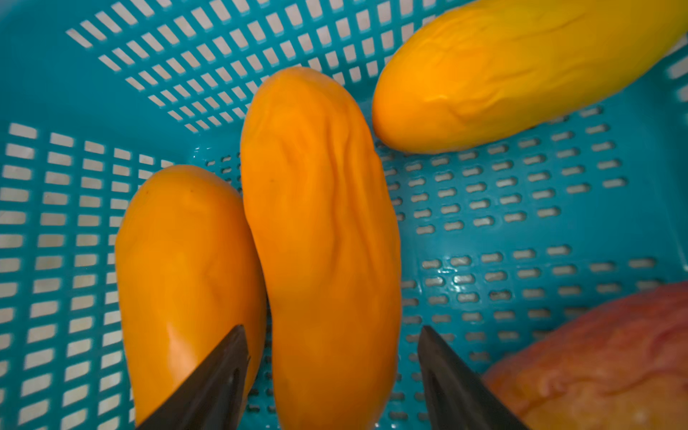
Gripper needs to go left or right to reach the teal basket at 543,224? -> right
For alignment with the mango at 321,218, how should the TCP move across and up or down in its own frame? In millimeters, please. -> left 6 millimeters / up 47 millimeters
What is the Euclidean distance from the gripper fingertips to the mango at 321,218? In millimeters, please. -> 49 millimeters
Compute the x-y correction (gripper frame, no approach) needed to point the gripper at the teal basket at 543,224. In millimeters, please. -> right 104 millimeters / up 25 millimeters
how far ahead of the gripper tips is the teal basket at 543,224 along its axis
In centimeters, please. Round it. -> 4 centimeters
